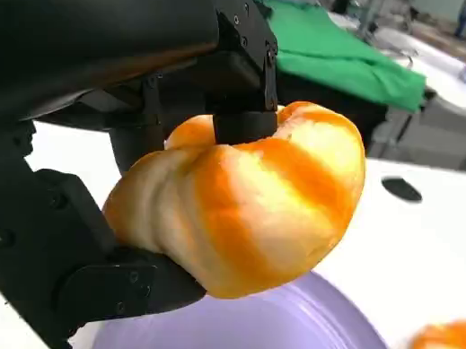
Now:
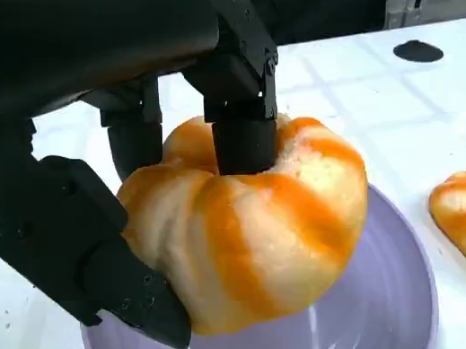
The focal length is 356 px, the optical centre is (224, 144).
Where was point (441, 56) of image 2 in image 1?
[420, 198]
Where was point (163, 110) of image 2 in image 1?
hidden
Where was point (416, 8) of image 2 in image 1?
[396, 142]
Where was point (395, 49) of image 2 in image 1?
[383, 181]
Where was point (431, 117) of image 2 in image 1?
[410, 258]
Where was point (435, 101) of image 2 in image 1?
[413, 243]
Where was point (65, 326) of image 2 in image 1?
out of view
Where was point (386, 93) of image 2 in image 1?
[373, 222]
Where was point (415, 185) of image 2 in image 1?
[395, 323]
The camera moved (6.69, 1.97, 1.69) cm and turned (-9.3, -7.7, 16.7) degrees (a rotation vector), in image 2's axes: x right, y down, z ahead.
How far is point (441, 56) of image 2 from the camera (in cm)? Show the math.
Match in image 1: (420, 198)
Lens distortion: small
Without the rotation = (420, 198) rotated by (9.3, 7.7, -16.7) degrees = (487, 72)
Disparity in x = 487 - 441 = 46 px
Pixels from centre = 487 - 224 = 263 px
Depth = (focal length * move right - pixels from centre * move ahead) / disparity = (356 * 6.69 - 263 * 1.69) / 46 = (2381.64 - 444.47) / 46 = 1937.17 / 46 = 42.1 cm
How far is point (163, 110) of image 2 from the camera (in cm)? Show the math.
Match in image 1: hidden, so can't triangulate
Depth ~ 38.4 cm
